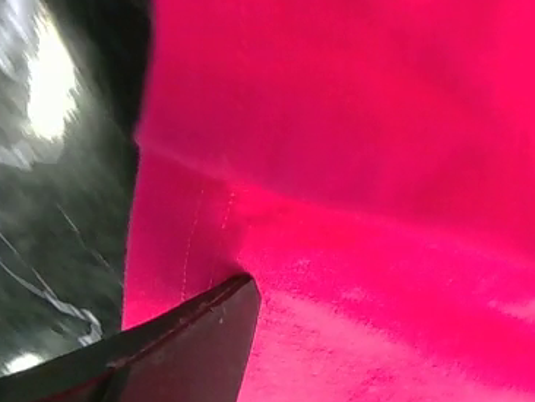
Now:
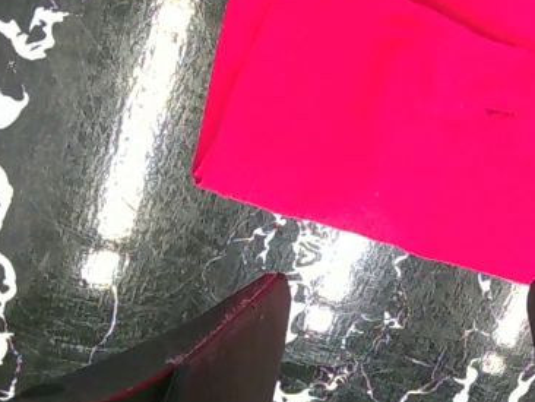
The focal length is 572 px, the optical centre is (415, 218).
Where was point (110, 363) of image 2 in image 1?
on the gripper
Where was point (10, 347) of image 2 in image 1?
out of view
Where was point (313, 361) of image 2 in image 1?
out of view
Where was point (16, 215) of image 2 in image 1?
out of view
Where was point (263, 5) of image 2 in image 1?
out of view
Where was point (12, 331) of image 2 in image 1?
out of view
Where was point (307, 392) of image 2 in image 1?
out of view
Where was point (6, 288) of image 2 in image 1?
out of view
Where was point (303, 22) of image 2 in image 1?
out of view
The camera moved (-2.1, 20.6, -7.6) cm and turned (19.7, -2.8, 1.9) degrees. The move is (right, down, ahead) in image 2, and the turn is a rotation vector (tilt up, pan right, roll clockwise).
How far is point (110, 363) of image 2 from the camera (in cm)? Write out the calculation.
Match in image 1: it moves with the camera, so can't triangulate
Depth by eye ≈ 8.8 cm
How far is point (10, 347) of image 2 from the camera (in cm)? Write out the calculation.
Match in image 1: out of view, so can't triangulate
Depth by eye ≈ 24.7 cm
